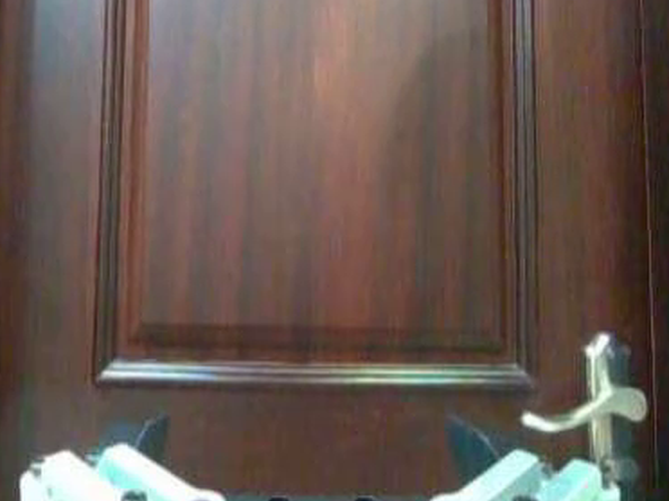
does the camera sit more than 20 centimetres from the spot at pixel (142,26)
yes
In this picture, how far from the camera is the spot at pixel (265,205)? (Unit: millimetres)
594 millimetres
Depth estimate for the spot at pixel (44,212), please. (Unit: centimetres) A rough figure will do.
57 centimetres
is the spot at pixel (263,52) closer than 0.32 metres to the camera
no
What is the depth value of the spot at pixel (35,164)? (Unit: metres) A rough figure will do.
0.57 metres
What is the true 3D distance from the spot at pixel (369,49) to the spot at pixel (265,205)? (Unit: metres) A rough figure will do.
0.16 metres
